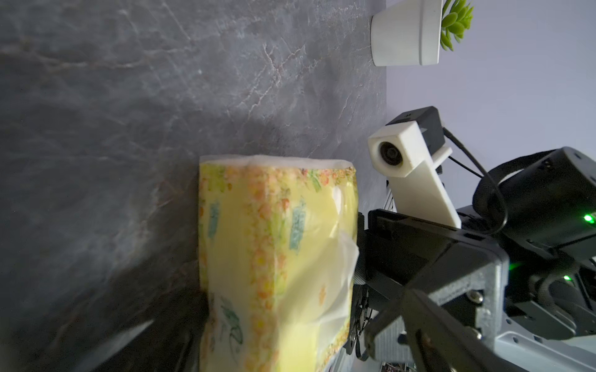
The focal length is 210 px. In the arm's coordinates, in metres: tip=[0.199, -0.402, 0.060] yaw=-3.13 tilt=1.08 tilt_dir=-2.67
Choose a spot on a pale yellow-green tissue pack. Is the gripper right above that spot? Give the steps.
Pale yellow-green tissue pack: pixel (278, 207)
Going straight down, the gripper lands at: (235, 277)
Error right in the image ~ -0.019 m, ignoring height (the point only appears right of the landing spot because of the viewpoint)
Error up in the image ~ 0.044 m
Image right, in the arm's axes = (cos(yaw), sin(yaw)) = (cos(-3.13), sin(-3.13)) = (-1.000, -0.012)
Image up, in the arm's axes = (-sin(yaw), cos(yaw)) = (0.012, -1.000)
Move = error right * image right + error up * image up = -0.019 * (-1.000, -0.012) + 0.044 * (0.012, -1.000) = (0.020, -0.044) m
New position = tip + move = (0.199, -0.402) + (0.020, -0.044) = (0.219, -0.446) m
Distance to move = sqrt(0.020**2 + (-0.044)**2) = 0.048 m
Lined up (within 0.02 m)? 0.048 >= 0.02, so no
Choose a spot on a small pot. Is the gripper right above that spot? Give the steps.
Small pot: pixel (406, 26)
Going straight down, the gripper lands at: (235, 277)
Error right in the image ~ 0.240 m
Error up in the image ~ 0.231 m
Image right, in the arm's axes = (cos(yaw), sin(yaw)) = (cos(-3.13), sin(-3.13)) = (-1.000, -0.012)
Image up, in the arm's axes = (-sin(yaw), cos(yaw)) = (0.012, -1.000)
Move = error right * image right + error up * image up = 0.240 * (-1.000, -0.012) + 0.231 * (0.012, -1.000) = (-0.237, -0.234) m
New position = tip + move = (0.199, -0.402) + (-0.237, -0.234) = (-0.038, -0.636) m
Distance to move = sqrt((-0.237)**2 + (-0.234)**2) = 0.333 m
Lined up (within 0.02 m)? 0.333 >= 0.02, so no
